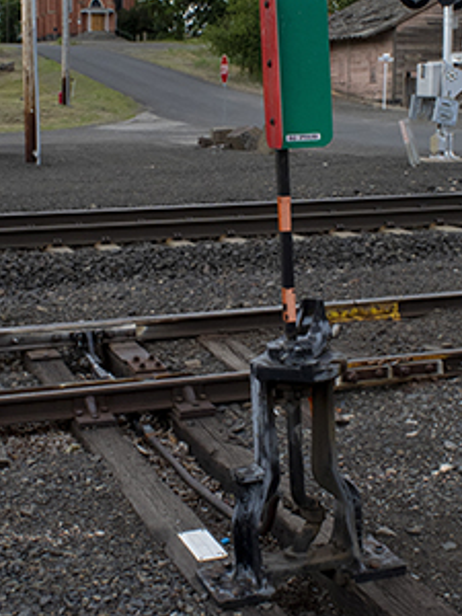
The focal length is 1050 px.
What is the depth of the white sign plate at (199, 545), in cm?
384.4
